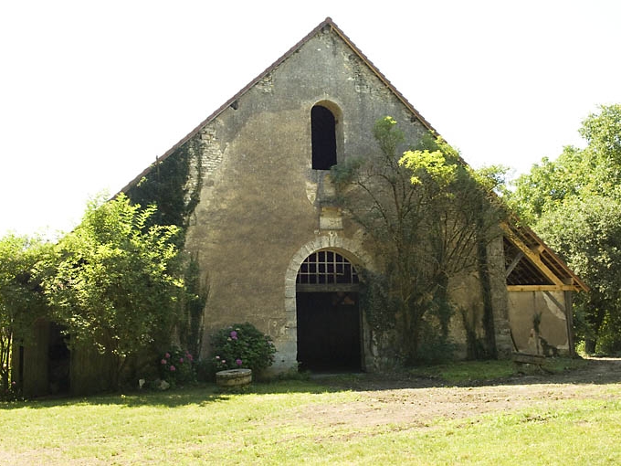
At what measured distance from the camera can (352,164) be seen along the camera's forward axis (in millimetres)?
13513

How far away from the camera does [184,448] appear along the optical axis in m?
6.04

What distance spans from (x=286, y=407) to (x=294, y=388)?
2.35m

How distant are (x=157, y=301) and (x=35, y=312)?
7.69ft

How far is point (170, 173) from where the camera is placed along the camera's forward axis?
1272 centimetres

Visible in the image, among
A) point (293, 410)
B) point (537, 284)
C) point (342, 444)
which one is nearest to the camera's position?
point (342, 444)

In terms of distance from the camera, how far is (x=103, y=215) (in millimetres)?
10848

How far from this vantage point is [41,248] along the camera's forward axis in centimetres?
1073

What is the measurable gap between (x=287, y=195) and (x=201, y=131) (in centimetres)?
257

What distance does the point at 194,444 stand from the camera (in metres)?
6.22

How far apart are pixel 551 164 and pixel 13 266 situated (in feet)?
93.1

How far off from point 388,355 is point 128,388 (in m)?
6.12

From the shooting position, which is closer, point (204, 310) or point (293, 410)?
point (293, 410)

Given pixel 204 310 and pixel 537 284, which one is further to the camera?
pixel 537 284

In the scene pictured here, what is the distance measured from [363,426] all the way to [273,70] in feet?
31.6

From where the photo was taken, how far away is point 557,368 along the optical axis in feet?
40.2

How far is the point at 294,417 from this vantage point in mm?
7661

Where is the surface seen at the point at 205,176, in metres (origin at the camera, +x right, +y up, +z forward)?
(-2.49, 1.33, 12.94)

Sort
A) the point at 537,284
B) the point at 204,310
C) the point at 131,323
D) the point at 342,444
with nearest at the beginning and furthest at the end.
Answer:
the point at 342,444, the point at 131,323, the point at 204,310, the point at 537,284

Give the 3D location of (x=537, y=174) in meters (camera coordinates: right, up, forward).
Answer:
(12.68, 3.24, 31.02)

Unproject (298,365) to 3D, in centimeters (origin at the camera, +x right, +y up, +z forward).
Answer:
(-29, -308, 1284)

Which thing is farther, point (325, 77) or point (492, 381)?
point (325, 77)

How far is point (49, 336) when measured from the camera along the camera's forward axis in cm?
1174
